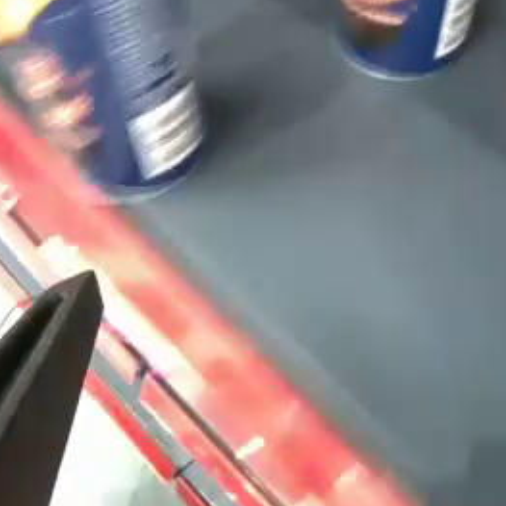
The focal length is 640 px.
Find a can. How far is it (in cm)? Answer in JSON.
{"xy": [406, 6], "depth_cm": 27.9}
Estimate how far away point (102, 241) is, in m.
0.27
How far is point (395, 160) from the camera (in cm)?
28.8
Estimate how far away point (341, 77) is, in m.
0.31
